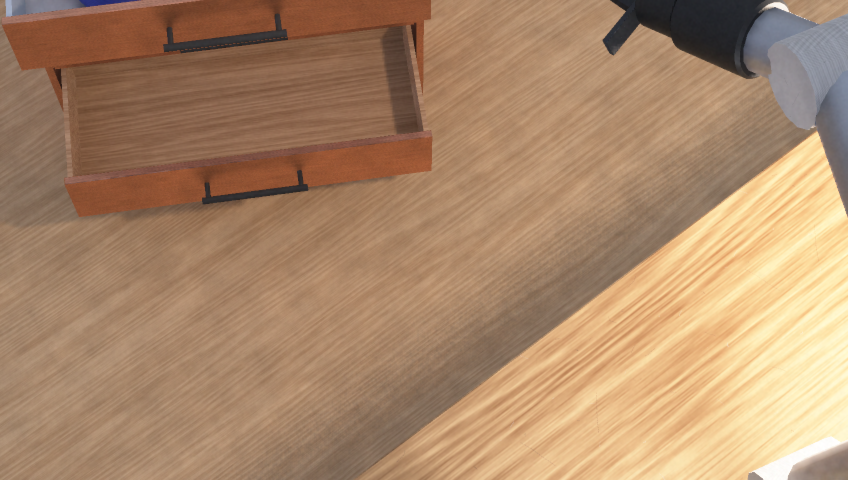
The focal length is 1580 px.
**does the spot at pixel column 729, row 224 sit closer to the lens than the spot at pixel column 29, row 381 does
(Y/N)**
Y

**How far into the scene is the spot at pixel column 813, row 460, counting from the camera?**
4.4 ft

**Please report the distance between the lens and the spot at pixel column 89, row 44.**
7.1 ft

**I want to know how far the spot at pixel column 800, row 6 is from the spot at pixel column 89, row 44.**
4.5 ft

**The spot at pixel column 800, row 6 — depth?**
9.5 ft

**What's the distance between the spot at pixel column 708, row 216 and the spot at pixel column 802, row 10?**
4.2 ft

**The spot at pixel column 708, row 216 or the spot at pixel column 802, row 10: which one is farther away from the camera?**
the spot at pixel column 802, row 10

